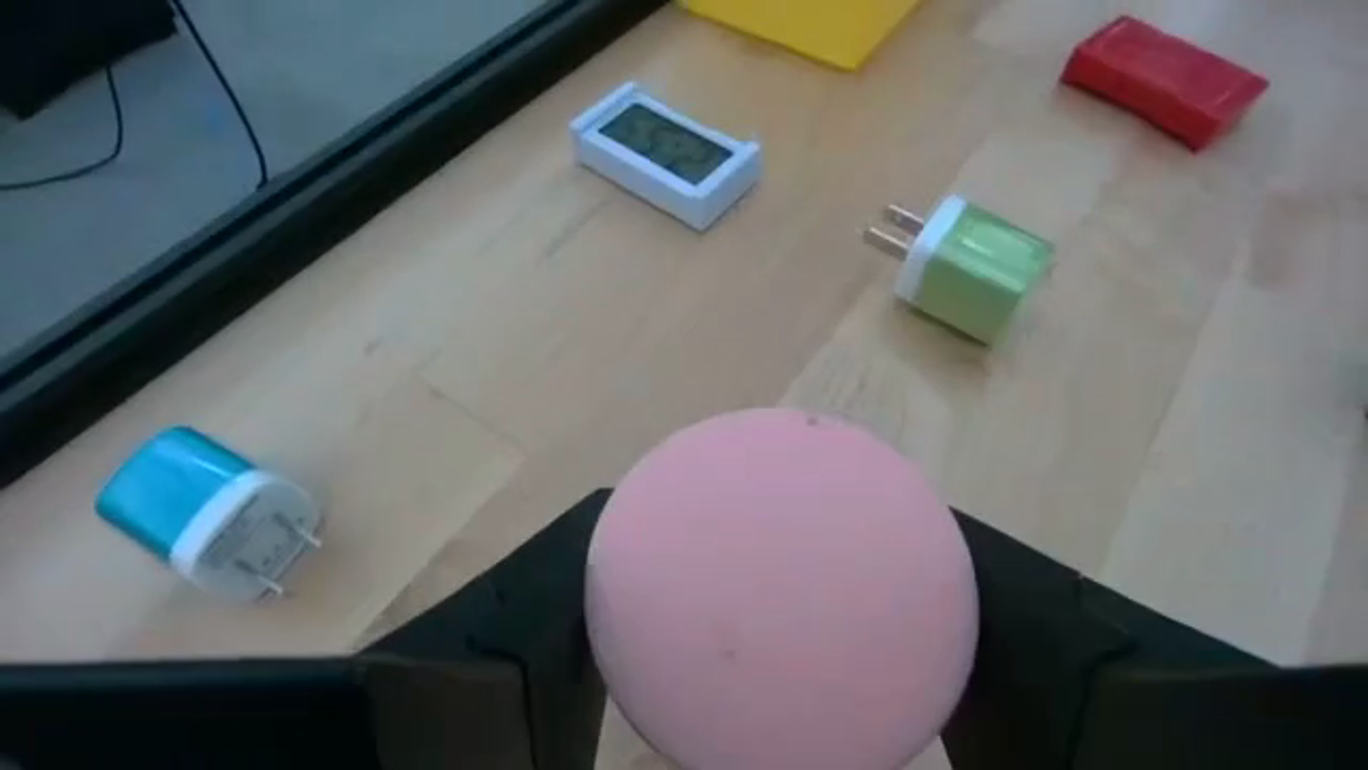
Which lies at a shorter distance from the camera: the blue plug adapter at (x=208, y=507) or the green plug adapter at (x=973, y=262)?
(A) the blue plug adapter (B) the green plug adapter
A
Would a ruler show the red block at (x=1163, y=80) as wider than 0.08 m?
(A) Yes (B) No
B
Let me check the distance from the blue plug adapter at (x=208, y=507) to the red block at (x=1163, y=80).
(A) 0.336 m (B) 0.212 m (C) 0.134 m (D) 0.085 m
A
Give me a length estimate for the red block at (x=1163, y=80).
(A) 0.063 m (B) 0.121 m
A
